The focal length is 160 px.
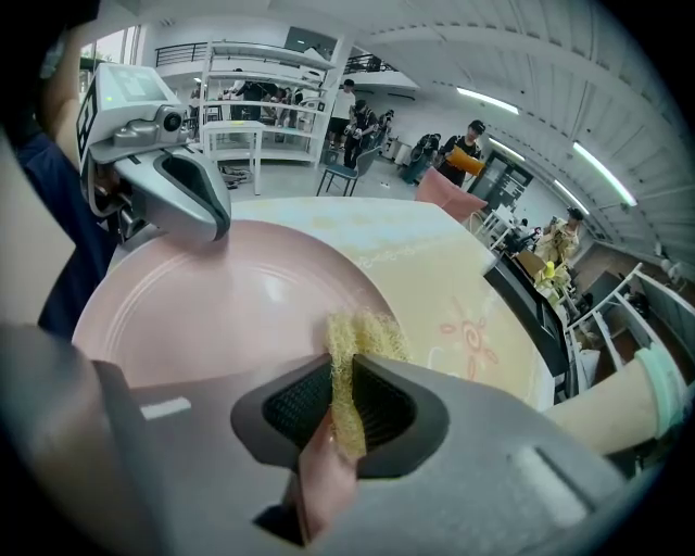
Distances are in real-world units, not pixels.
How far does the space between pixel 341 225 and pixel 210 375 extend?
0.787 ft

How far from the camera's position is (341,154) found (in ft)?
10.737

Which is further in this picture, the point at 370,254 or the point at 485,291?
the point at 485,291

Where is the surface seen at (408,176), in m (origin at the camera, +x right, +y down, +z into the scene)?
(1.932, -2.888, 4.305)

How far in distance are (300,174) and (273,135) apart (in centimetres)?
141.1

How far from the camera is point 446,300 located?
0.210 meters

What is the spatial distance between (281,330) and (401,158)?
19.791 ft

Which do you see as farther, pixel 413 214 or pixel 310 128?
pixel 310 128

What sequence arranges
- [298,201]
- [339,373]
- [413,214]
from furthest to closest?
[413,214]
[298,201]
[339,373]

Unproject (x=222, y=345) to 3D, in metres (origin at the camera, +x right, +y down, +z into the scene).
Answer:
(-0.092, 0.055, 0.101)

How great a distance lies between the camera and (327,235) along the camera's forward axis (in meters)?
0.225

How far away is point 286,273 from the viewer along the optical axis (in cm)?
15.3

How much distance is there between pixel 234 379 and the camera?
0.090m

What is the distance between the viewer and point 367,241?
24.2cm

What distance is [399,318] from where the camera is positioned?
167mm

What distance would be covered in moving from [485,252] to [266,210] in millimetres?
598

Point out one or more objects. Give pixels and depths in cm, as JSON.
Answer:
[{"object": "pink plate", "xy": [217, 304], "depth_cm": 11.7}]

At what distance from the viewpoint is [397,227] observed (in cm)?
30.5
